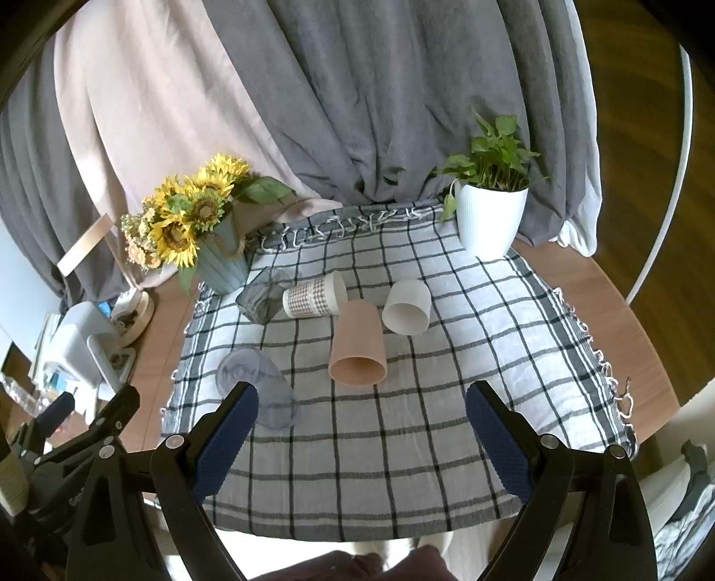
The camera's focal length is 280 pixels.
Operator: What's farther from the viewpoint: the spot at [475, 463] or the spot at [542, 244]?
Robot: the spot at [542, 244]
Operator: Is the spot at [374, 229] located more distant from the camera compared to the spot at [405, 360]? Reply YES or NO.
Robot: YES
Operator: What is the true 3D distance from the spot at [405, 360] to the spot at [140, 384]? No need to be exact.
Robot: Estimated: 21 in.
